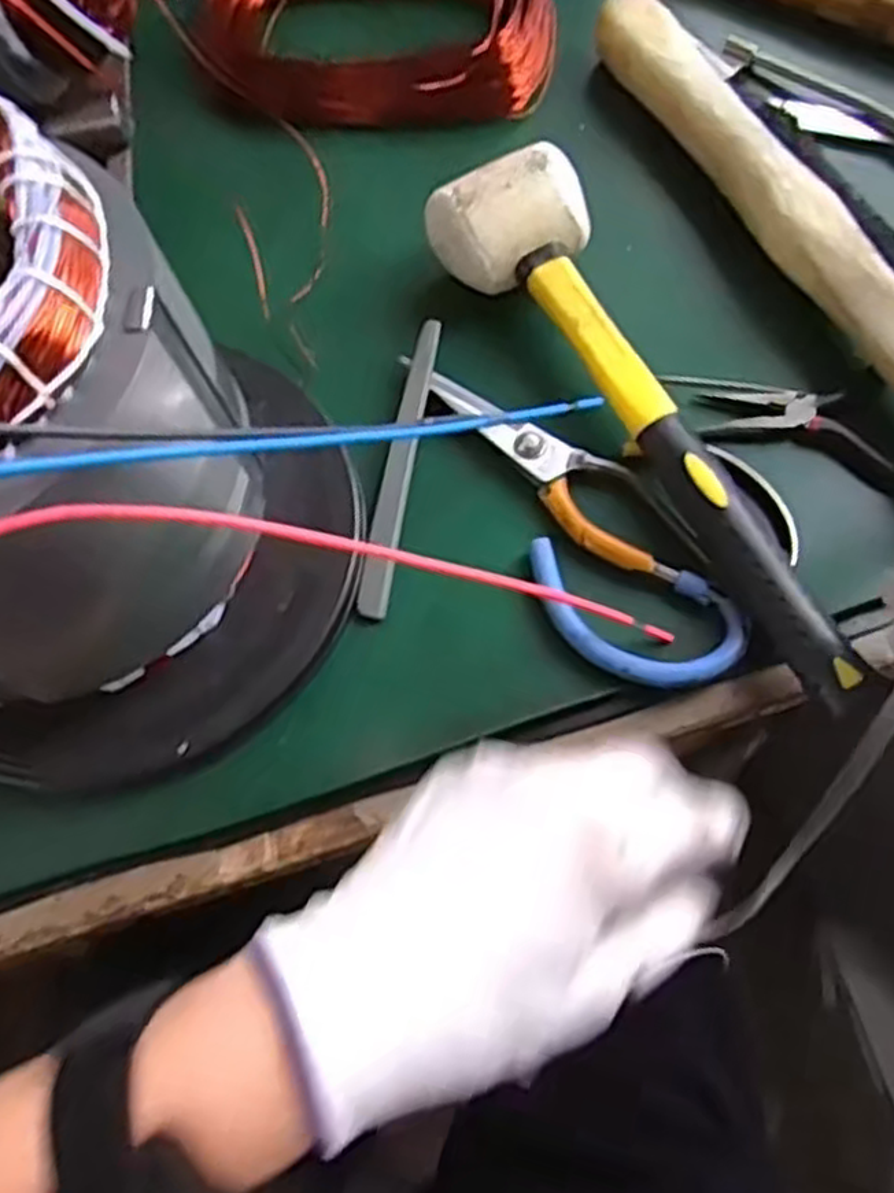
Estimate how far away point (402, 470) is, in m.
0.385
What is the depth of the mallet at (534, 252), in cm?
37.8
